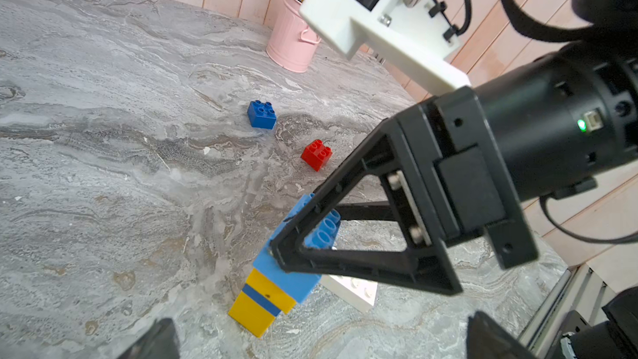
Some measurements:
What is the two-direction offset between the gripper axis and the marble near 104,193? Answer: left: 18.8 centimeters, then down: 5.0 centimeters
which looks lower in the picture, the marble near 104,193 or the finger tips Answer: the finger tips
